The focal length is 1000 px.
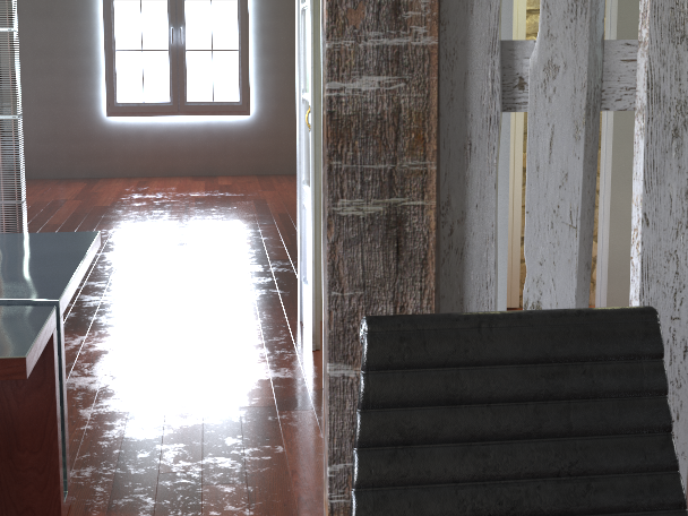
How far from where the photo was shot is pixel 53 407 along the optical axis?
2873 millimetres

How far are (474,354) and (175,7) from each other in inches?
395

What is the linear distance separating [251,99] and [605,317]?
396 inches

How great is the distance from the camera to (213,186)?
10.4 metres

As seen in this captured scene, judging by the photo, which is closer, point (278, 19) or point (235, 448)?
point (235, 448)

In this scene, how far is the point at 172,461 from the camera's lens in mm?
3453

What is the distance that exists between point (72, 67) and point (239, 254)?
498 centimetres

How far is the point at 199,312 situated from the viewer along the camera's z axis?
17.6 ft

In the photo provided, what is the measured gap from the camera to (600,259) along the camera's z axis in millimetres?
4294

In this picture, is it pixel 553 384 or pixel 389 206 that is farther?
pixel 389 206

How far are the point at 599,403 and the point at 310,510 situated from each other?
1.84 m

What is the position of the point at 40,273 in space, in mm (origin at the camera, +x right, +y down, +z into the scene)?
(-1002, 50, 3296)

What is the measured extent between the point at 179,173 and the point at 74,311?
19.7 feet

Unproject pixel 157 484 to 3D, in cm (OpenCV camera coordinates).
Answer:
(-60, 73, 327)

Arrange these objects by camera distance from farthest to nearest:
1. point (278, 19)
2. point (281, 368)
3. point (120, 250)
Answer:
point (278, 19), point (120, 250), point (281, 368)

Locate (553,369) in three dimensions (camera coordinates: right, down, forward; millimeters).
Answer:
(286, 151, 1382)

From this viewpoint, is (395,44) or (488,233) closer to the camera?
(395,44)

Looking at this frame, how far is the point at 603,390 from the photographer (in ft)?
4.57

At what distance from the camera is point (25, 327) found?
8.70 feet

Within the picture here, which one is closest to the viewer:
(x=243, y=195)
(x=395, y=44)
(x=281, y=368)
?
(x=395, y=44)

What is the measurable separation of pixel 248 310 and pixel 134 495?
7.48ft

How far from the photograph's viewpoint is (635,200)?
172cm

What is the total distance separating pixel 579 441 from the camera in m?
1.40
